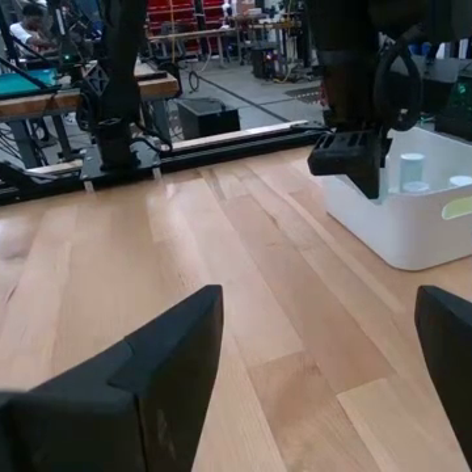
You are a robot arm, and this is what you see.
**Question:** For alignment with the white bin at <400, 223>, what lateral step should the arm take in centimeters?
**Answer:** The lateral move that lines the hand up with the white bin at <400, 223> is 9.3 centimetres to the right.

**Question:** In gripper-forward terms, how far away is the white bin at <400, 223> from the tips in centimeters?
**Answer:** The approach-axis offset between the TCP and the white bin at <400, 223> is 25.5 centimetres.

